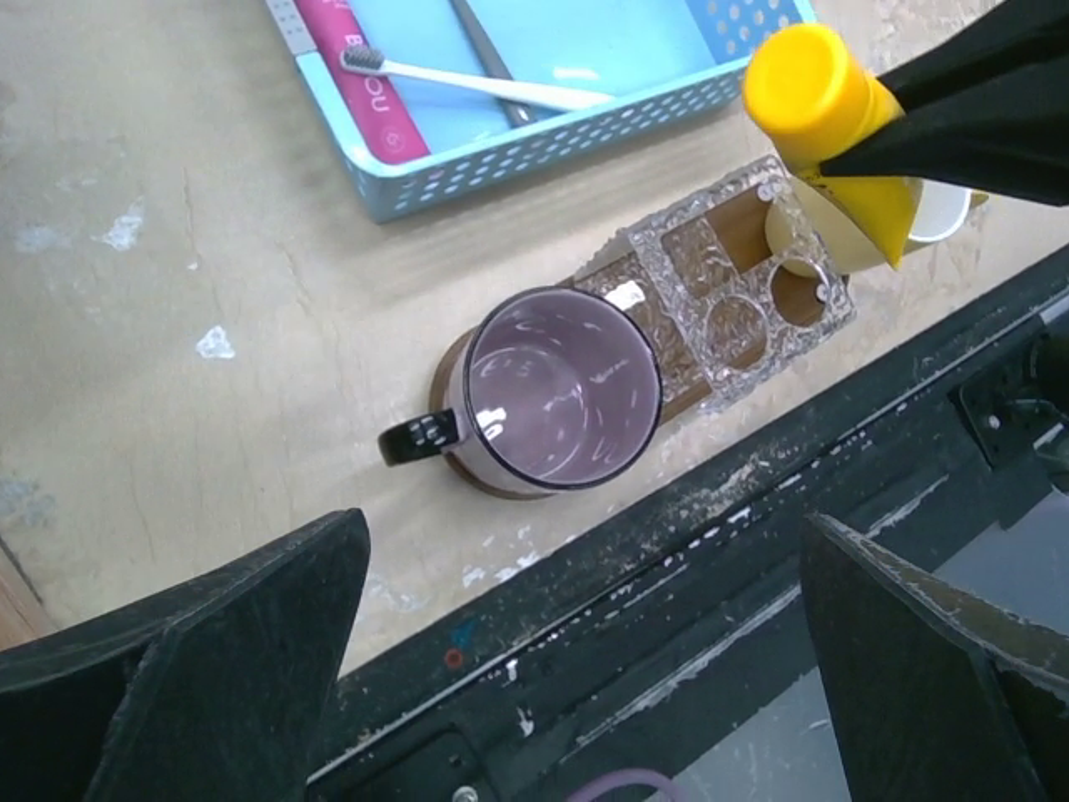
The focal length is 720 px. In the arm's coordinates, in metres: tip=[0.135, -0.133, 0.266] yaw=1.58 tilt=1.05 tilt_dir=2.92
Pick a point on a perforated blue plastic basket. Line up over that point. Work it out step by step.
Perforated blue plastic basket: at (668, 49)
Going straight down, the gripper lands at: (423, 525)
Gap right in the image ≈ 0.146 m
Gap up in the image ≈ 0.320 m
Image right, in the arm's axes = (cos(yaw), sin(yaw)) = (cos(1.58), sin(1.58)) = (-0.009, 1.000)
Image up, in the arm's axes = (-sin(yaw), cos(yaw)) = (-1.000, -0.009)
Move = gap right × image right + gap up × image up = 0.146 × (-0.009, 1.000) + 0.320 × (-1.000, -0.009) = (-0.321, 0.143) m
Goal = tip + move = (0.135, -0.133) + (-0.321, 0.143) = (-0.186, 0.010) m
Distance to move = √((-0.321)² + 0.143²) = 0.351 m
Lined up before the move (within 0.02 m)? 0.351 ≥ 0.02, so no
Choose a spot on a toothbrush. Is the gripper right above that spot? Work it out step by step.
Toothbrush: at (364, 59)
Going straight down, the gripper lands at: (423, 525)
Gap right in the image ≈ -0.047 m
Gap up in the image ≈ 0.240 m
Image right, in the arm's axes = (cos(yaw), sin(yaw)) = (cos(1.58), sin(1.58)) = (-0.009, 1.000)
Image up, in the arm's axes = (-sin(yaw), cos(yaw)) = (-1.000, -0.009)
Move = gap right × image right + gap up × image up = -0.047 × (-0.009, 1.000) + 0.240 × (-1.000, -0.009) = (-0.240, -0.049) m
Goal = tip + move = (0.135, -0.133) + (-0.240, -0.049) = (-0.105, -0.182) m
Distance to move = √((-0.240)² + (-0.049)²) = 0.245 m
Lined up (within 0.02 m)? 0.245 ≥ 0.02, so no
